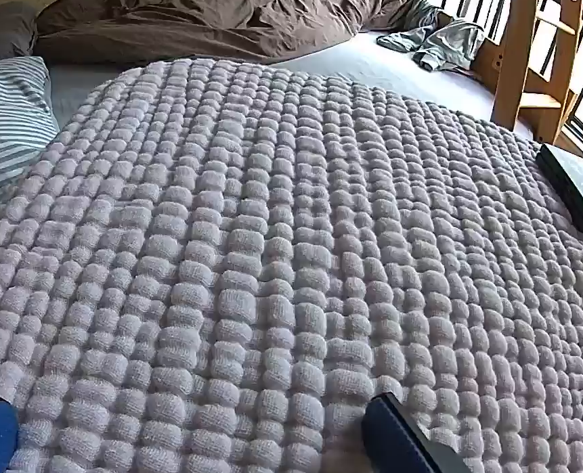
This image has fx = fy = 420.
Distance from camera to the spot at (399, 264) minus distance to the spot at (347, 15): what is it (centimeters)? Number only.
-140.4

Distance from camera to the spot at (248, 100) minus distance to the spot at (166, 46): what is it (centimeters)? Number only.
-83.7

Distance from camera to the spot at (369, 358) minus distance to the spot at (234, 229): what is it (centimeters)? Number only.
-2.6

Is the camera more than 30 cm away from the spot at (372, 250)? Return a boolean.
False

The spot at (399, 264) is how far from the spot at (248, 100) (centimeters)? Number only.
12.5

